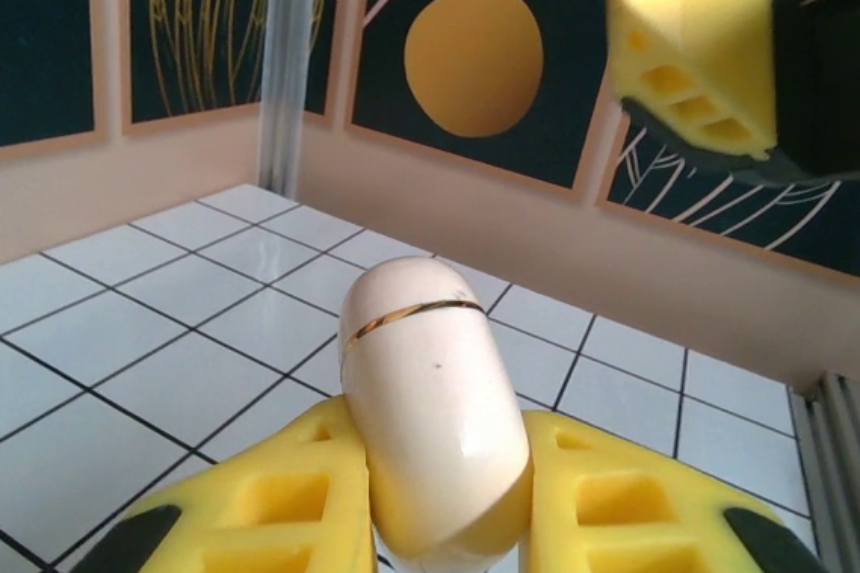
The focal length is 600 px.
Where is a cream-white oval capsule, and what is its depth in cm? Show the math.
Position in the image: (428, 389)
Edges: (361, 435), (516, 400)
Span in the image = √((516 − 361)² + (435 − 400)²) = 159 px
Physical span ≈ 2.0 cm
Depth = focal length × physical span / span in the image = 600 × 2.0 / 159 = 7.5 cm
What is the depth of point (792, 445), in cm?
51.6
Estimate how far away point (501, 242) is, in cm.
76.4
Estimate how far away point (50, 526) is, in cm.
33.0
